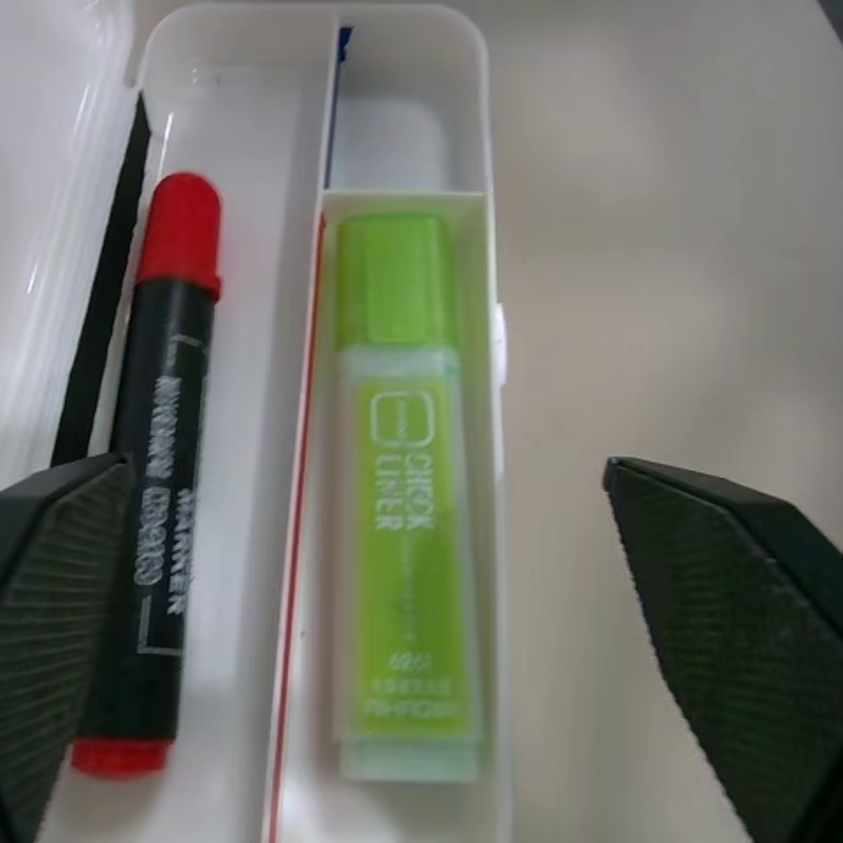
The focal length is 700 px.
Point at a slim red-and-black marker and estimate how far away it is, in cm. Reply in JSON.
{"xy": [129, 727], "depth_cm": 11.0}
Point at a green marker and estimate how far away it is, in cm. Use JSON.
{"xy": [406, 703], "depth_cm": 11.2}
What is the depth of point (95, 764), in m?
0.109
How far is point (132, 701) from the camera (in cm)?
11.1
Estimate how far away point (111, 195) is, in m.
0.157
